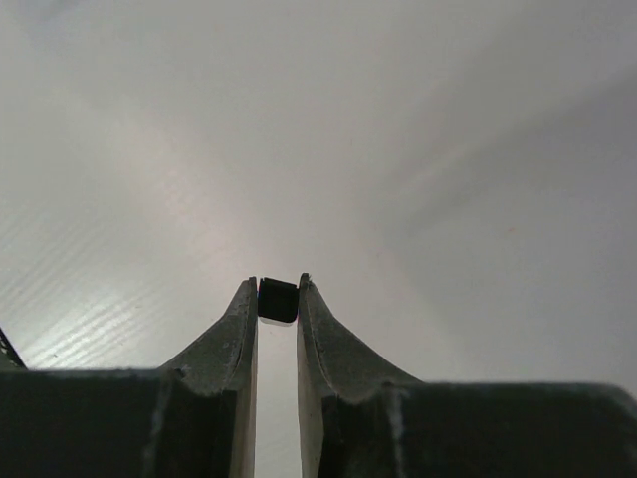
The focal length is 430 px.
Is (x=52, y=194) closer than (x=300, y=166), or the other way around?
(x=300, y=166)

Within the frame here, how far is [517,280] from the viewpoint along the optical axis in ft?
0.653

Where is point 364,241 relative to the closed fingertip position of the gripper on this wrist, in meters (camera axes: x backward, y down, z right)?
(-0.060, -0.016, 0.035)

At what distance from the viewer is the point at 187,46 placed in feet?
0.685

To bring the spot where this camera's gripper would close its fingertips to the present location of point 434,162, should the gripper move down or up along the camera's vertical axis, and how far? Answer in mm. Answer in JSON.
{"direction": "up", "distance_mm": 51}

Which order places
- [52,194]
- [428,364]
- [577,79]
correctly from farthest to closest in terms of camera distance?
1. [52,194]
2. [428,364]
3. [577,79]

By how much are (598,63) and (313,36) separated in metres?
0.118

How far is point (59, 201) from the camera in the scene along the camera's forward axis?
0.237 metres

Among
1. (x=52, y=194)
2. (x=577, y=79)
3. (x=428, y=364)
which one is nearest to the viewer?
(x=577, y=79)

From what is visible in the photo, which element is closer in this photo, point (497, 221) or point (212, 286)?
point (497, 221)

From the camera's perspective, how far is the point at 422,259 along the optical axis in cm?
20.5

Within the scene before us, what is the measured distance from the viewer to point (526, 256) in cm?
19.7

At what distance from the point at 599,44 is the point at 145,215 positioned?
222 millimetres

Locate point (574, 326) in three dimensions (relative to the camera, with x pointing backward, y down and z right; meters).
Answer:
(-0.198, 0.039, 0.113)

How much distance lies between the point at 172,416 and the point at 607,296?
208 mm

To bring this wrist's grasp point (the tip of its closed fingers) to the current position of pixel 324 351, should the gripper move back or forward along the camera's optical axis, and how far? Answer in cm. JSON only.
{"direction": "back", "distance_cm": 6.2}

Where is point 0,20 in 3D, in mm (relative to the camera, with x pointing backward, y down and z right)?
(-225, -123, -179)

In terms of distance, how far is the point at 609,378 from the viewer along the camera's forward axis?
7.83 inches

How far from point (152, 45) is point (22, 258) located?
0.152 m

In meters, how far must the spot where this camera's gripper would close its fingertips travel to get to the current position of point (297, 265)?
0.068

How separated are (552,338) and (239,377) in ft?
0.579

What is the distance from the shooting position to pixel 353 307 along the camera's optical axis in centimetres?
21.5

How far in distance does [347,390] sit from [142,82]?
208 mm

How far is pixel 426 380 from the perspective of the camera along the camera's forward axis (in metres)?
0.215

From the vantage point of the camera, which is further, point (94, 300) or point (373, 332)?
point (94, 300)

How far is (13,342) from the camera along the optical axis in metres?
0.260

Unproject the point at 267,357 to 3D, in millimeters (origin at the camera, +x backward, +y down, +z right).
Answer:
(-229, 63, -28)
